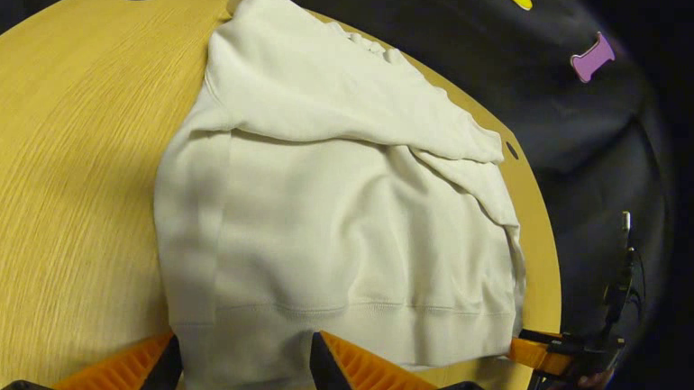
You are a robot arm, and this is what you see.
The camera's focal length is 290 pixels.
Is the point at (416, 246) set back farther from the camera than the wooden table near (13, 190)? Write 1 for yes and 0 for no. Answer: 1
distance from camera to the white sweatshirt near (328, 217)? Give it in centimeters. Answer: 18.7 centimeters or so.
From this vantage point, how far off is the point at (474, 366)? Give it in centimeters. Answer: The camera is 22.5 centimeters from the point at (474, 366).
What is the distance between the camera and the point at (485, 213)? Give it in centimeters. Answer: Depth: 32.4 centimeters.
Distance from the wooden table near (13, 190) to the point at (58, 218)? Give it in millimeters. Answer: It comes to 46 millimeters.
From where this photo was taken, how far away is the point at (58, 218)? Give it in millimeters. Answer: 99 millimeters, roughly.
